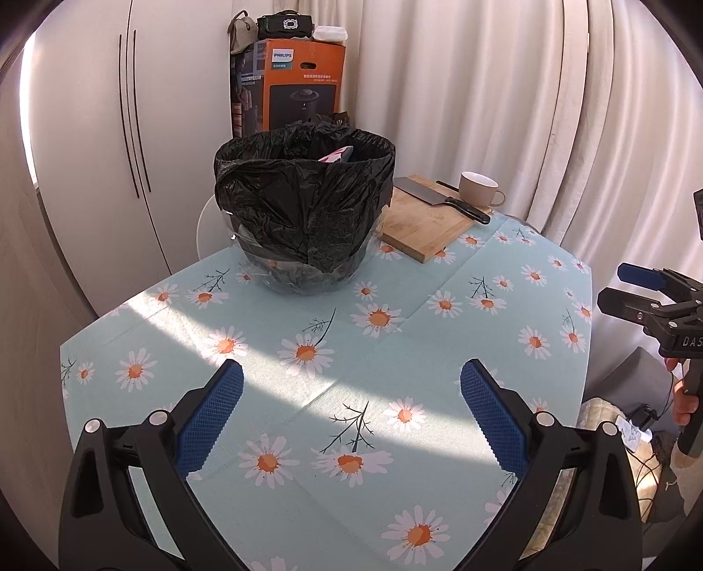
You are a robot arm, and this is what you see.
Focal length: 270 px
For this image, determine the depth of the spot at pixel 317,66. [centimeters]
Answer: around 91.3 centimeters
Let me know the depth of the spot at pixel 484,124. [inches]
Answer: around 30.3 inches
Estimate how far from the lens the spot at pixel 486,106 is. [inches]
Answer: around 28.4 inches
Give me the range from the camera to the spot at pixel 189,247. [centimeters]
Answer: around 125.4 centimeters
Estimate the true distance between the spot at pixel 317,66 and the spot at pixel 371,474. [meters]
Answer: around 1.363 meters
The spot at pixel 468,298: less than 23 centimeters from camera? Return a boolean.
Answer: false
